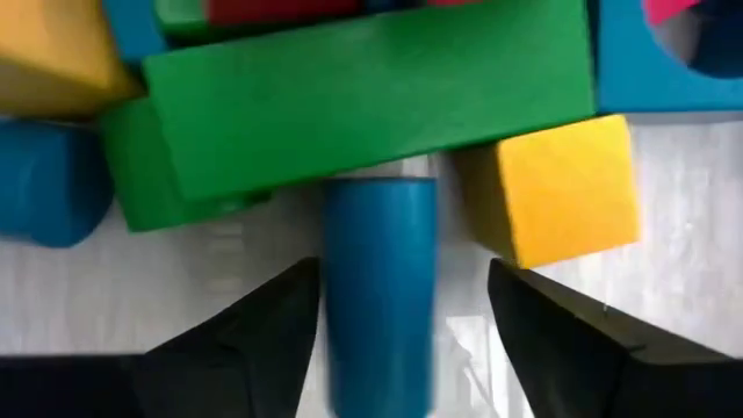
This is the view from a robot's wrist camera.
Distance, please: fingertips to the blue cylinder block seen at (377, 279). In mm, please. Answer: 23
